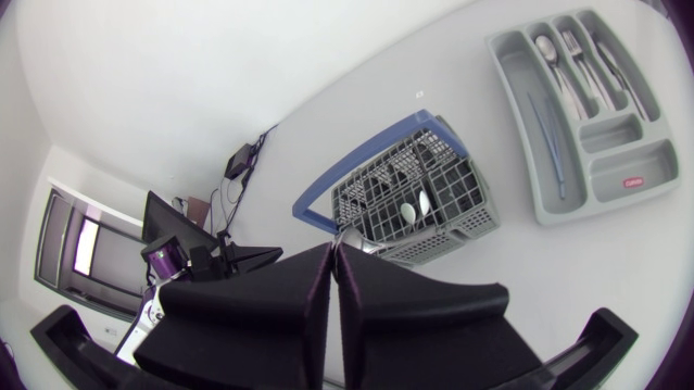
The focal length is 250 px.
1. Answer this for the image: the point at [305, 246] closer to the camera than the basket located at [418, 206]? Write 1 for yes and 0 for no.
0
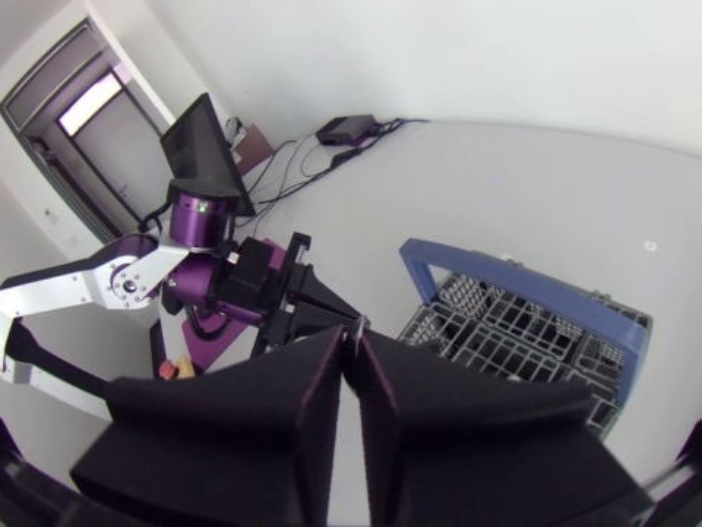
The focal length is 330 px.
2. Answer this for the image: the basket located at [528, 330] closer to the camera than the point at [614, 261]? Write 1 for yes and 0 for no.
1
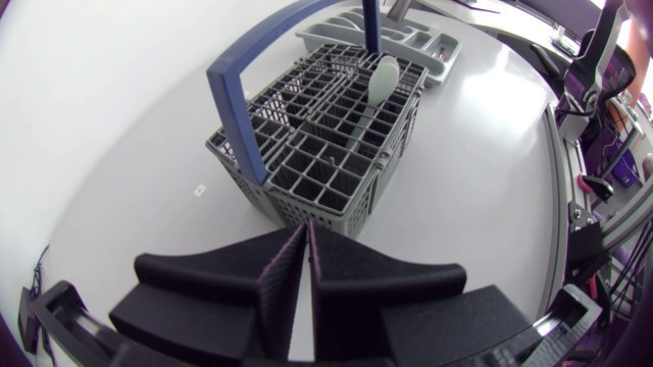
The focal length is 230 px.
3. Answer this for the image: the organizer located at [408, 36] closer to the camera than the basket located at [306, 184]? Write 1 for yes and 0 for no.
0
